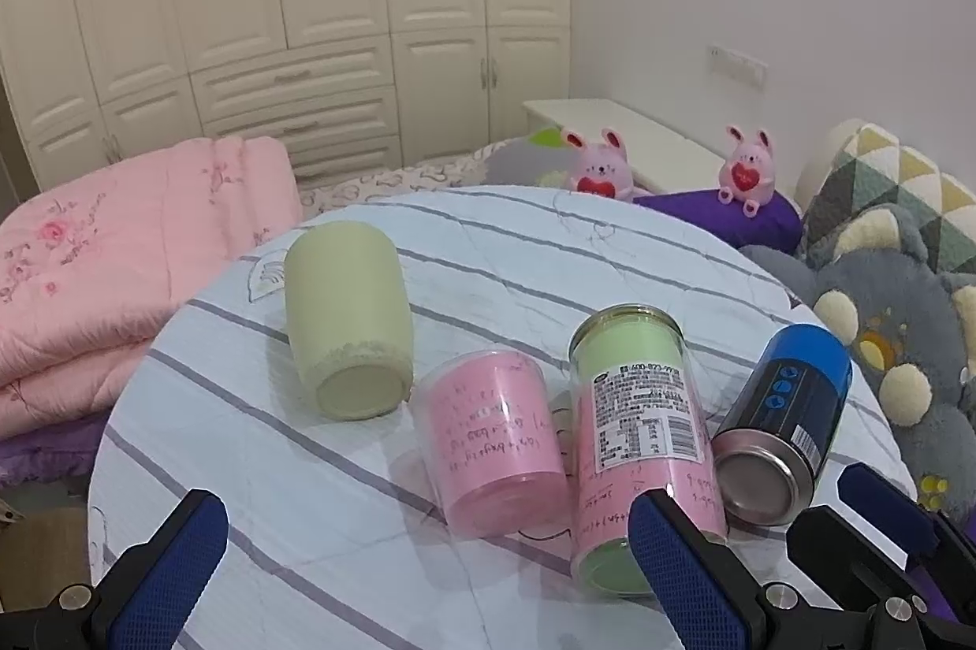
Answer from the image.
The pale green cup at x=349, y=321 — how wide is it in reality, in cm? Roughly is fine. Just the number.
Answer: 7
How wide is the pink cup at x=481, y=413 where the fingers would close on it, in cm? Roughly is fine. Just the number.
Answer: 6
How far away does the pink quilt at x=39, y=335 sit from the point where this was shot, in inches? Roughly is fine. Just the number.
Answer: 25
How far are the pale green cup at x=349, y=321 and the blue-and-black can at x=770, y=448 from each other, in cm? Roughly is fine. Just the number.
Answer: 22
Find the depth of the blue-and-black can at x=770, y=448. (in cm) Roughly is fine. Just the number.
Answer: 18
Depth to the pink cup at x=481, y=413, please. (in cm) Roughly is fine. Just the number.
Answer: 21
